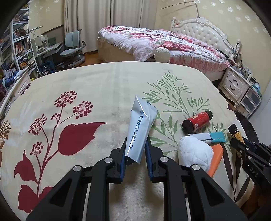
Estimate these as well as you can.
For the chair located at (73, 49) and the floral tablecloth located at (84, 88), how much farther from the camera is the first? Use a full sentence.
Depth-wise, the chair located at (73, 49) exceeds the floral tablecloth located at (84, 88) by 1318 mm.

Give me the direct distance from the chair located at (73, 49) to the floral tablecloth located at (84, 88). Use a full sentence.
Going straight from the chair located at (73, 49) to the floral tablecloth located at (84, 88) covers 2172 mm.

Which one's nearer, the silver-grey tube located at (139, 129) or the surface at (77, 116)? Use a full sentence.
Depth-wise, of the silver-grey tube located at (139, 129) and the surface at (77, 116), the nearer is the silver-grey tube located at (139, 129).

